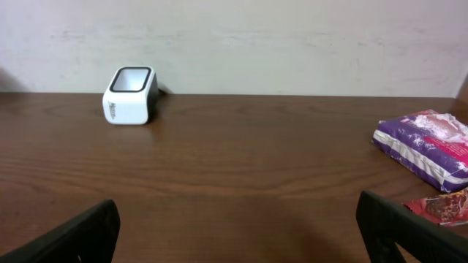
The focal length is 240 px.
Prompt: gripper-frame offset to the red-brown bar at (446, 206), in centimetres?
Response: Right: 25.5 centimetres, down: 12.8 centimetres, forward: 14.8 centimetres.

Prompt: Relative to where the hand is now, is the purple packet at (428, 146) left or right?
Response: Right.

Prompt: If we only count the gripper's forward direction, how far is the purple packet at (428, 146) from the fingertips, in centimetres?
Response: Around 22.8 centimetres.

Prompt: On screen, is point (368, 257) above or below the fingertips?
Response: Below.

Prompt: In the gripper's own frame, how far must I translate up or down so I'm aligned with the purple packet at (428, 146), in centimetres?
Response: Down: 9.0 centimetres.

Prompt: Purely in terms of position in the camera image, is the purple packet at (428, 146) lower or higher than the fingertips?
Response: Higher.

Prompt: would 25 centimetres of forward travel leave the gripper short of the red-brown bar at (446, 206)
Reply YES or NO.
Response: NO.

